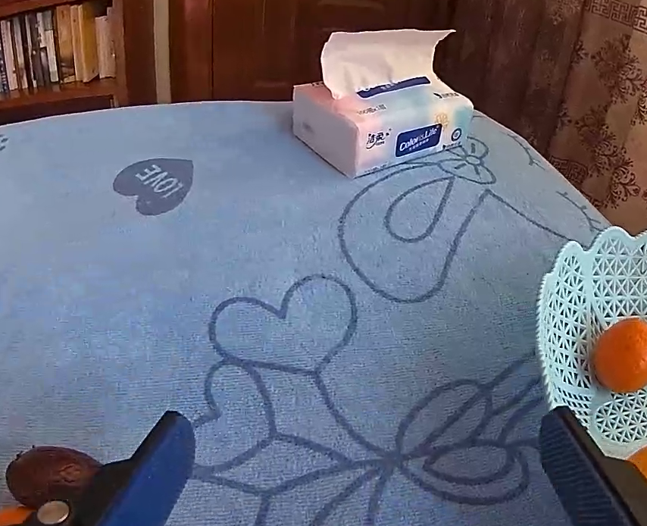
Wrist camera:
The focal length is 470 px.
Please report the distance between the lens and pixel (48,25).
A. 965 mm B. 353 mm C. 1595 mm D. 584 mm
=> A.
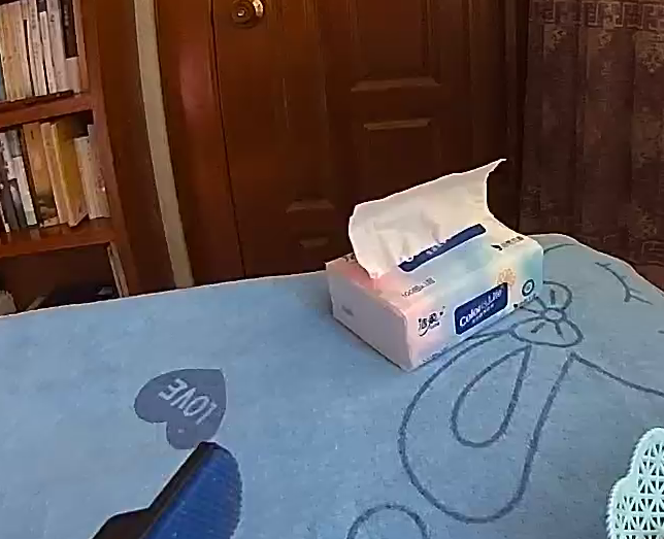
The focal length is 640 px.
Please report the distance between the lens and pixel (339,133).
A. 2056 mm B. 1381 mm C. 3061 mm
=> B.
